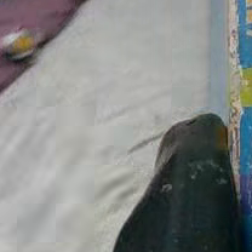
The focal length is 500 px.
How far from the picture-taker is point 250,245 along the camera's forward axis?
67 millimetres

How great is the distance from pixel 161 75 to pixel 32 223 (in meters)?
0.365

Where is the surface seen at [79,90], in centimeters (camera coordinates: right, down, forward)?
(-7.7, -6.2, 87.6)

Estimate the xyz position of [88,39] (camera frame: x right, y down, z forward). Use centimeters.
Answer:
(-7.3, -17.9, 104.2)

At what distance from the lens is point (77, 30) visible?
3.565ft

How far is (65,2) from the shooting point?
3.820ft

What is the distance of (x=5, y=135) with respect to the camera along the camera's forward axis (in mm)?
797

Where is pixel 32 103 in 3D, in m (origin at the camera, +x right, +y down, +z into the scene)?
(-0.153, -0.038, 0.865)

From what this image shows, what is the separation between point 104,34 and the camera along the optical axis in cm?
105.6

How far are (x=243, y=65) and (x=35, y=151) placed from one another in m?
0.683

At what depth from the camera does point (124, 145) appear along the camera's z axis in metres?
0.725

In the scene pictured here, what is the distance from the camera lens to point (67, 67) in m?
0.952

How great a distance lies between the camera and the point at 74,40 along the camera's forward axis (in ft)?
3.432

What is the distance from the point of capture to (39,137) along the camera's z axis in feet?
2.553
